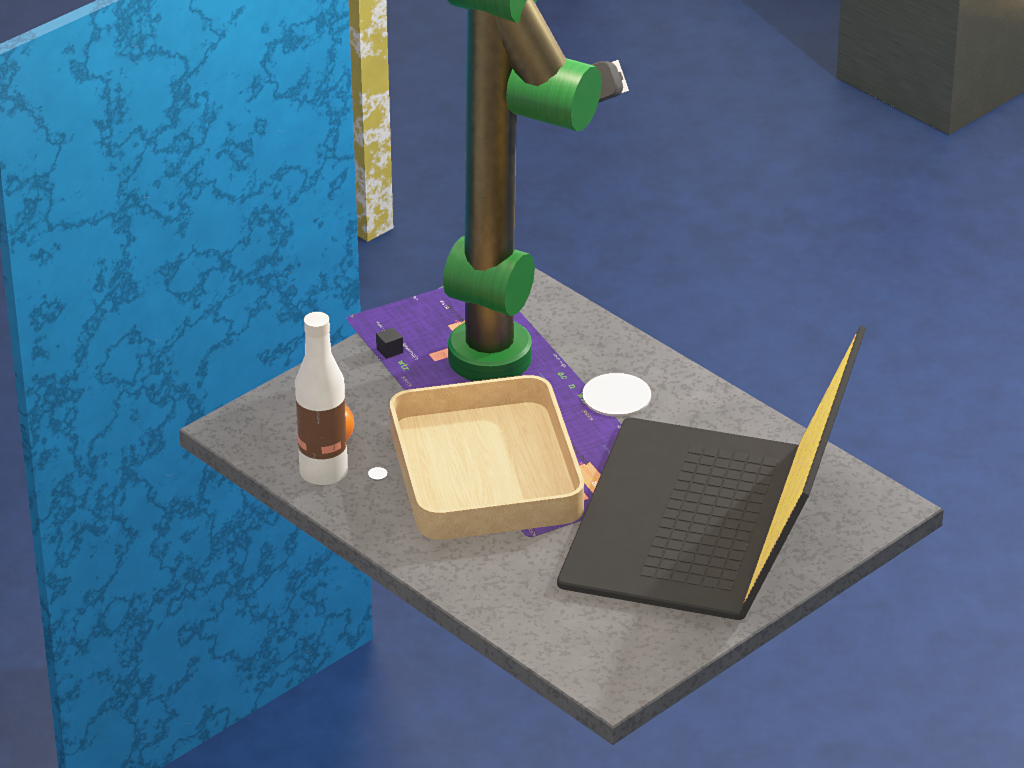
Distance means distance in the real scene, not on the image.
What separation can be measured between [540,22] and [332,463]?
599mm

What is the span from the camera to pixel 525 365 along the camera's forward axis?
4.574m

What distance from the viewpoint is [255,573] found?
5.260 m

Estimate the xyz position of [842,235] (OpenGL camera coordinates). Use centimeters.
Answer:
(59.7, 26.8, -642.3)

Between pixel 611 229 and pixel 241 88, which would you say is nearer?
pixel 241 88

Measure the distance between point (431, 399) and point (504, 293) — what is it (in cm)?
16.4

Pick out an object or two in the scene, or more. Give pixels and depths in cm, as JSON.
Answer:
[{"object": "coaster", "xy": [616, 394], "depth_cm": 453.8}, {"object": "cube", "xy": [389, 343], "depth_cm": 459.7}]

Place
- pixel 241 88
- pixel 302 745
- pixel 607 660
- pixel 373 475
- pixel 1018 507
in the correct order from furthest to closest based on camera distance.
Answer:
pixel 1018 507 > pixel 302 745 > pixel 241 88 > pixel 373 475 > pixel 607 660

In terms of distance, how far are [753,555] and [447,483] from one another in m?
0.400

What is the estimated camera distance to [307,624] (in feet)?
17.731

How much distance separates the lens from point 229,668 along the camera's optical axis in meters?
5.316

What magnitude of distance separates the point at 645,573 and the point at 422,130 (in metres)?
2.594

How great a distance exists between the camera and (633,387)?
14.926 feet

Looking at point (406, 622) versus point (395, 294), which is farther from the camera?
point (395, 294)

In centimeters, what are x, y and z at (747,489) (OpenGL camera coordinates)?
(28.9, -13.0, -436.6)

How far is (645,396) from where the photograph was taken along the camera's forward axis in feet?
14.875

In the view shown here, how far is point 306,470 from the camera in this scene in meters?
4.396

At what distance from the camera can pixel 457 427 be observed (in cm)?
448.6
